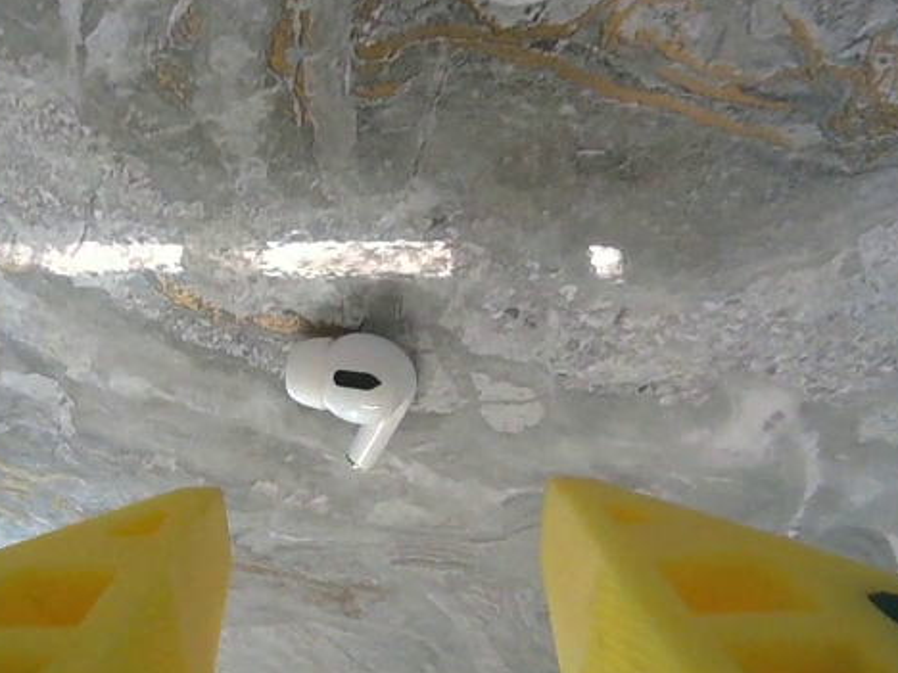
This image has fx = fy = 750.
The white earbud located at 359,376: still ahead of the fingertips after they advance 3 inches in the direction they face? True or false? False
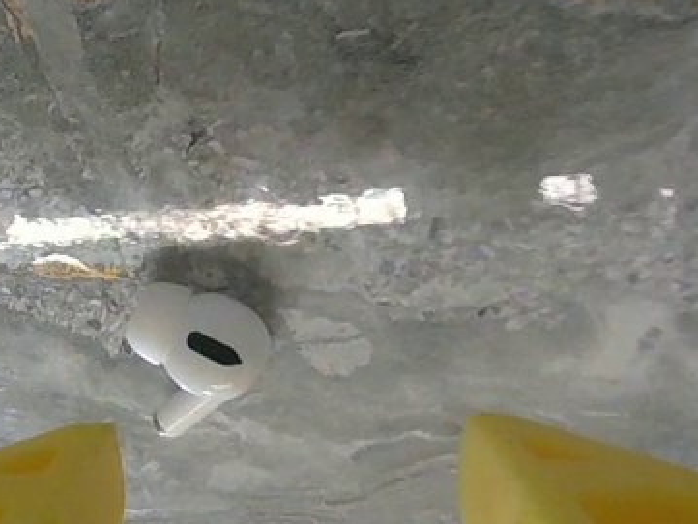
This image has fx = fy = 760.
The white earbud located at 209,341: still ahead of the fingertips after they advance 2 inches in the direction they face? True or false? False
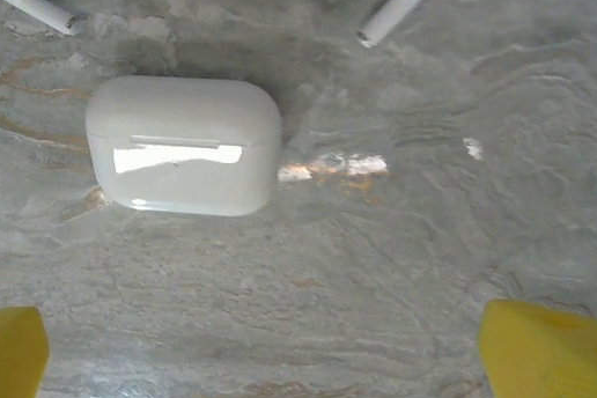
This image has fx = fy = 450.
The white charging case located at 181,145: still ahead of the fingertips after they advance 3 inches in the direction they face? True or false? False
